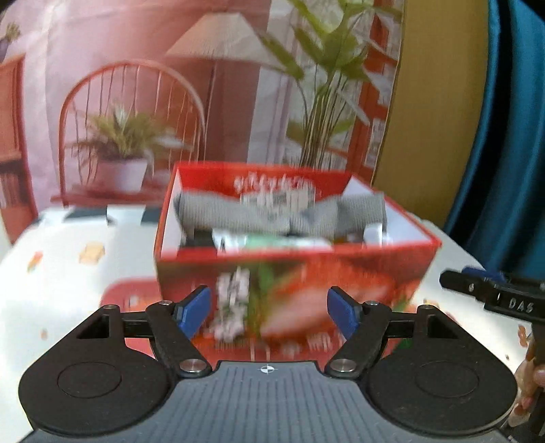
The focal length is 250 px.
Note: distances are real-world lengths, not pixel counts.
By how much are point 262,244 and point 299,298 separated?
0.085 meters

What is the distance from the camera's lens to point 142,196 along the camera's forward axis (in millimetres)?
602

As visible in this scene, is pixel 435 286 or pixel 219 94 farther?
pixel 219 94

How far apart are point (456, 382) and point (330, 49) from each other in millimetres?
681

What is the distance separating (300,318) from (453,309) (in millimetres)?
288

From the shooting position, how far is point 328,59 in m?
0.521

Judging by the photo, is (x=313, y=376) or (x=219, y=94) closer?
(x=313, y=376)

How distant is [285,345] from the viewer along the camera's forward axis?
26.1 cm

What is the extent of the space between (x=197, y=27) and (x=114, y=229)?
46.5cm

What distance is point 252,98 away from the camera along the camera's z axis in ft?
1.789

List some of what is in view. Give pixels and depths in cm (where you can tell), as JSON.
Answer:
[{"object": "printed backdrop", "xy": [136, 102], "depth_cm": 48.1}, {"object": "blue curtain", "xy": [511, 136]}, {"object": "red cardboard box", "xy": [341, 266], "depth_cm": 21.6}, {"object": "grey knitted cloth", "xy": [238, 211], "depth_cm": 30.1}, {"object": "white patterned tablecloth", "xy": [68, 273], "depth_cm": 28.7}]

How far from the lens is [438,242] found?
248 mm

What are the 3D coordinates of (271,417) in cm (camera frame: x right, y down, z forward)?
(0.1, 3.9, 4.3)

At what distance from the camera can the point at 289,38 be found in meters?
0.477

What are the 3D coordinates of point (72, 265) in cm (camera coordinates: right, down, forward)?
(-29.9, 5.4, 30.2)

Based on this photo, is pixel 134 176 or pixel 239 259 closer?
pixel 239 259

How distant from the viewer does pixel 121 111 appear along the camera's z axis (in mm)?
481

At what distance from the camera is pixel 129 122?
0.499 metres
